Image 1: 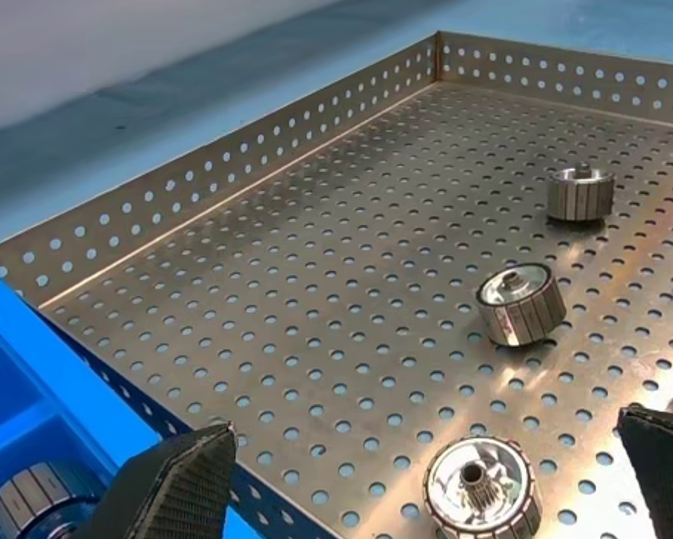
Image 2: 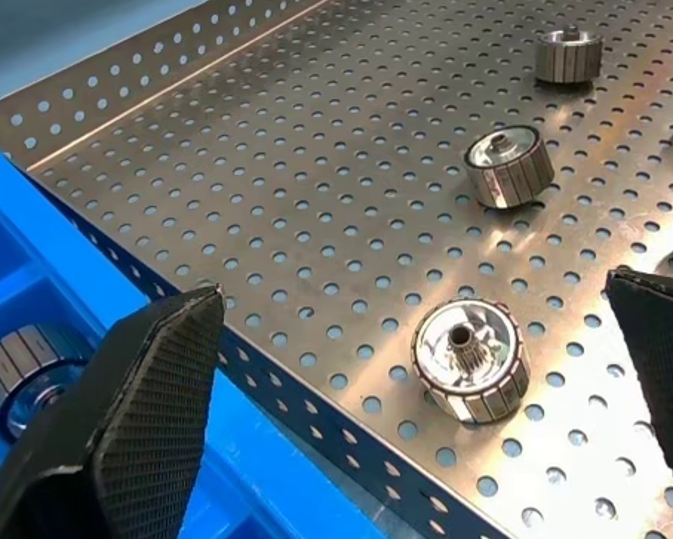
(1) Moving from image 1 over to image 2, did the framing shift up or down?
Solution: Down.
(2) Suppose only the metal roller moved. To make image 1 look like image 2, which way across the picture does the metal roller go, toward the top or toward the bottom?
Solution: Toward the top.
